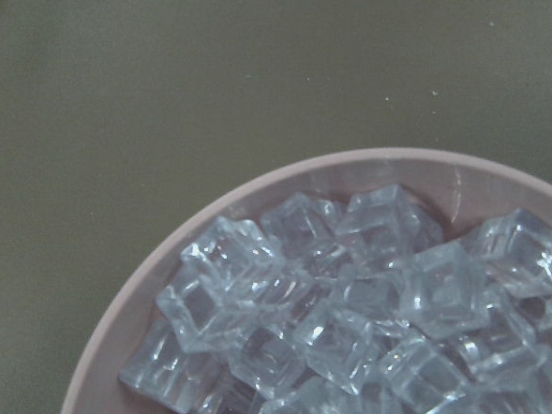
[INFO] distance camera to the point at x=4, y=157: 23.7 cm.
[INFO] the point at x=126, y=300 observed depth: 13.0 cm.
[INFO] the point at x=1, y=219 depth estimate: 23.3 cm.
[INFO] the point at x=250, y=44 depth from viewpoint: 23.9 cm.
